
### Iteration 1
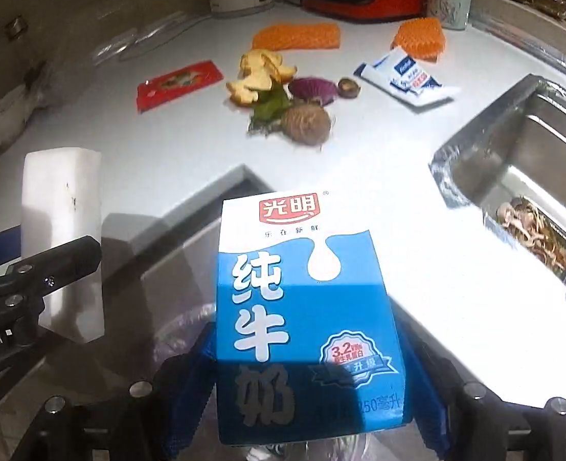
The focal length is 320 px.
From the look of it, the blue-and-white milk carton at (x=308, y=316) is 10.6 centimetres from the camera.
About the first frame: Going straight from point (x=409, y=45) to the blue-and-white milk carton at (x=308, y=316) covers 41.2 centimetres.
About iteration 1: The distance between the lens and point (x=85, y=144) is 34.4 centimetres.

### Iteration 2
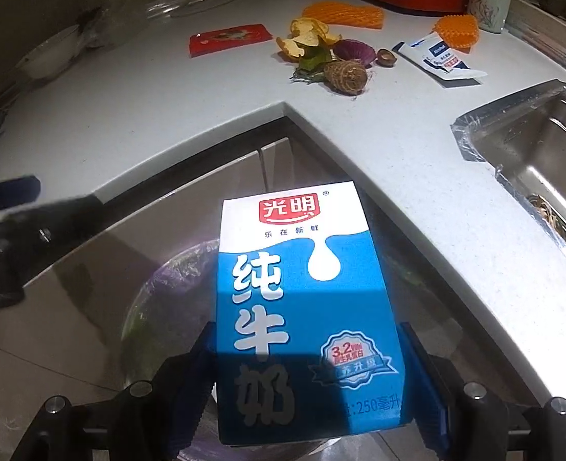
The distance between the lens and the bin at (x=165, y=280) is 36.3 centimetres.
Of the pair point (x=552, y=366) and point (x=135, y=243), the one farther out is point (x=135, y=243).
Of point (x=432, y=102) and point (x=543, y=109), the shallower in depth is point (x=432, y=102).
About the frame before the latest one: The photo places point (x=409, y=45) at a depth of 35.5 centimetres.

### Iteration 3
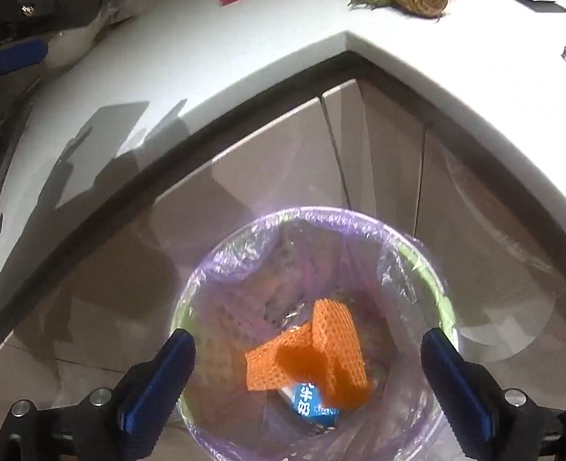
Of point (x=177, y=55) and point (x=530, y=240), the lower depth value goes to point (x=530, y=240).
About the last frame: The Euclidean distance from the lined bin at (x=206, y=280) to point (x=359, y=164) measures 20.4 centimetres.
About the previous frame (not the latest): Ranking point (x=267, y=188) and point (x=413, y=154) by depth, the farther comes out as point (x=267, y=188).
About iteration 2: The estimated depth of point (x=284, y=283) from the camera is 11.5 centimetres.
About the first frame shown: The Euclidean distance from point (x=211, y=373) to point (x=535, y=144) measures 60.3 centimetres.
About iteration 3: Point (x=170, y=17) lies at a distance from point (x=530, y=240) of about 48.1 centimetres.
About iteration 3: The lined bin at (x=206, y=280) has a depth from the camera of 31.6 centimetres.
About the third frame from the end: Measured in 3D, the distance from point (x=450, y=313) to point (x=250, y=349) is 13.4 centimetres.
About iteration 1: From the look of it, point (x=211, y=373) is 9.7 centimetres from the camera.
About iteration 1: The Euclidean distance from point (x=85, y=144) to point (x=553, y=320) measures 51.5 centimetres.
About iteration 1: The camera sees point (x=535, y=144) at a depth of 41.4 centimetres.
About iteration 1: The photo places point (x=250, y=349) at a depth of 10.1 centimetres.
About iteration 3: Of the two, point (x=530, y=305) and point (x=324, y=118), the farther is point (x=324, y=118).
